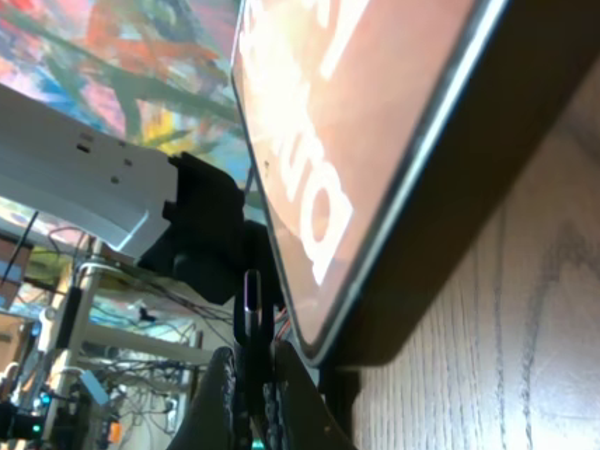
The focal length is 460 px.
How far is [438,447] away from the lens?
279mm

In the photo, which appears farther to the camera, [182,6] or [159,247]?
[182,6]

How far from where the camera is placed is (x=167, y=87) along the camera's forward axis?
1.038 meters

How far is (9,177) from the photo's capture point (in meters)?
0.237

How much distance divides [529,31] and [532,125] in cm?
7.3

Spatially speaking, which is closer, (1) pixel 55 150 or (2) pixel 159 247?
(1) pixel 55 150

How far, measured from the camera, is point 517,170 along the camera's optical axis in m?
0.294

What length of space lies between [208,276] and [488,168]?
203mm

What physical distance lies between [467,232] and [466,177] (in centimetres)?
4.0

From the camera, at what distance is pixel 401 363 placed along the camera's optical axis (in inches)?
12.56

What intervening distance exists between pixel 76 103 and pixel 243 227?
962 mm

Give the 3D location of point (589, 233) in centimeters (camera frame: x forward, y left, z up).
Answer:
(24.9, -14.5, -0.4)

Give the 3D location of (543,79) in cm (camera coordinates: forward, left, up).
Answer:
(29.9, -14.9, 9.0)

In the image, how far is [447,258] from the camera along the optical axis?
31.5 cm

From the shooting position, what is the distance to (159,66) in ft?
3.215

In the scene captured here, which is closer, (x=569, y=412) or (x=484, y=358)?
(x=569, y=412)

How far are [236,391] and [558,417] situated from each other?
0.708 ft

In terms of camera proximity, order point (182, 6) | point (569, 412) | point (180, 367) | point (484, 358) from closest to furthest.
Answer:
point (569, 412) → point (484, 358) → point (182, 6) → point (180, 367)

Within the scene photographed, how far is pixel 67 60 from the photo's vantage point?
0.964m

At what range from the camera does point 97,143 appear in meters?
0.268

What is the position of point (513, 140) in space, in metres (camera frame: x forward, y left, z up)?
(0.303, -0.133, 0.053)

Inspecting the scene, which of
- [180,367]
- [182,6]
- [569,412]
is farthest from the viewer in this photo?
[180,367]

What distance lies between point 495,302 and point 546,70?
147mm
